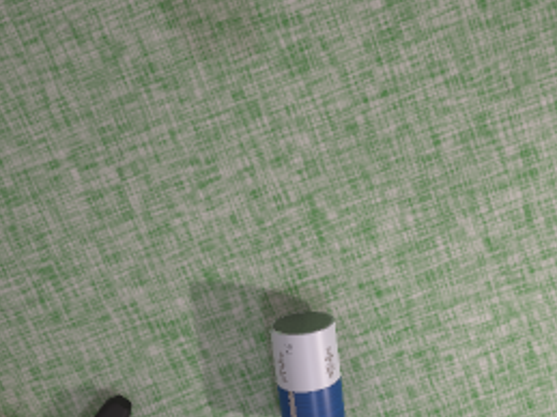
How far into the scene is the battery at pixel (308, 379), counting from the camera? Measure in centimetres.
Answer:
roughly 31.5 centimeters
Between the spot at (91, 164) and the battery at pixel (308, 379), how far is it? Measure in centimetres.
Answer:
roughly 15.2 centimeters
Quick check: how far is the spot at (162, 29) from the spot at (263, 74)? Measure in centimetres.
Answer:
roughly 5.3 centimeters
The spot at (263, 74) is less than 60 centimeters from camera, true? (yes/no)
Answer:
yes
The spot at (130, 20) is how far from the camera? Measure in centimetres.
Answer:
roughly 31.9 centimeters
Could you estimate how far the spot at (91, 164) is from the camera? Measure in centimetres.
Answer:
roughly 33.2 centimeters
